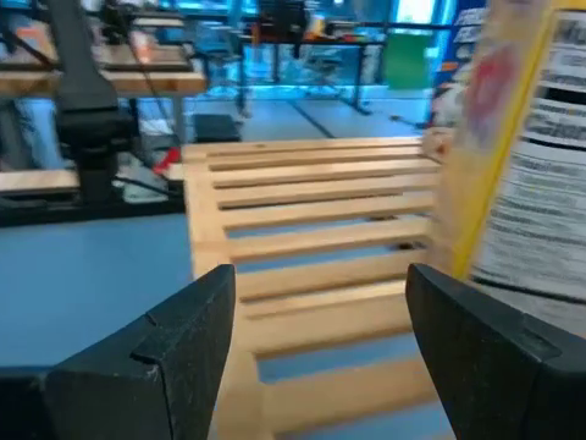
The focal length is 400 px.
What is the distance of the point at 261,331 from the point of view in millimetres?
135

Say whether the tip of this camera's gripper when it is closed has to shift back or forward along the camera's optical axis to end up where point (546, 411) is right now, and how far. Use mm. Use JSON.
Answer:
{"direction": "back", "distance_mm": 52}

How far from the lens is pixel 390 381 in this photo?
0.119 meters

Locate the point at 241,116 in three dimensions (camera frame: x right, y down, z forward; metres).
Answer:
(-0.523, -1.042, 4.018)

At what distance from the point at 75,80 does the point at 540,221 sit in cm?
51.2

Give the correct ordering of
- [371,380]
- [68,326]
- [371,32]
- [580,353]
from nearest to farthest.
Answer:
[580,353], [371,380], [68,326], [371,32]

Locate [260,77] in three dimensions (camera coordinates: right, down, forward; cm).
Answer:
(-38.5, -169.6, 473.4)

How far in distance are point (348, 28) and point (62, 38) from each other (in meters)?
4.247

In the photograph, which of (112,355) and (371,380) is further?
(371,380)

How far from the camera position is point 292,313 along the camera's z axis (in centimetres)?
14.4

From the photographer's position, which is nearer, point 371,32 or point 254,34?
point 254,34

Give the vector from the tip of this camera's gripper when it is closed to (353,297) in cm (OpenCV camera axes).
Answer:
(1.3, 1.2, 4.4)

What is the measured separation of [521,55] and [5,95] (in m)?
1.609

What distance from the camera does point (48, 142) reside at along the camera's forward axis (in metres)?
1.623

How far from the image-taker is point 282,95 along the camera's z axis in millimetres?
4796

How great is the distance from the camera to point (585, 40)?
7.7 cm

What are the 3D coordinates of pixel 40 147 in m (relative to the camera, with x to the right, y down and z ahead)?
(-0.995, -0.287, 1.555)

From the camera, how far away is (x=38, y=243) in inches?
18.42

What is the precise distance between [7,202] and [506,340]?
59.1 cm

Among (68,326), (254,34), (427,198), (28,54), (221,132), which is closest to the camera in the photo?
(427,198)

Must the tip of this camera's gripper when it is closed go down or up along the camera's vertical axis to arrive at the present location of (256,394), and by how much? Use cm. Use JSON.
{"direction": "down", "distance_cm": 3.2}

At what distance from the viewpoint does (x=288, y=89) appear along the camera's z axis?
4769 millimetres

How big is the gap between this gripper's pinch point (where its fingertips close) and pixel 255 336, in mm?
39

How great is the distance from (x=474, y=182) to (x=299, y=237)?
3.70 inches

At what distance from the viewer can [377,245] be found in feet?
0.620

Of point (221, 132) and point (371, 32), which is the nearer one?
point (221, 132)

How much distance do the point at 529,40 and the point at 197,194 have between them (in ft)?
0.575
